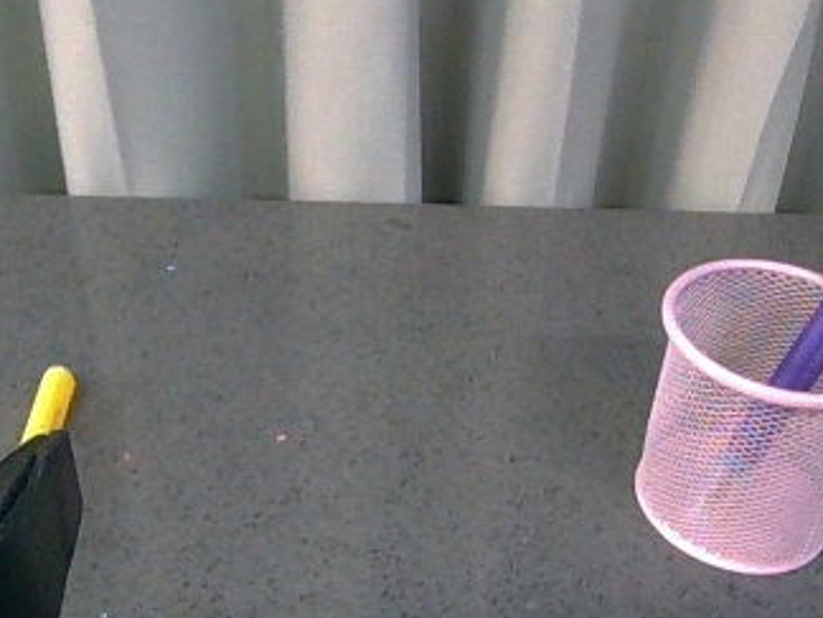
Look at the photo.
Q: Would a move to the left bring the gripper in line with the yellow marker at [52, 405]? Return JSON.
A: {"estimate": true}
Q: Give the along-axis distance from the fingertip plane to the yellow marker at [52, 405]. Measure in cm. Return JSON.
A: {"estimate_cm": 29.2}
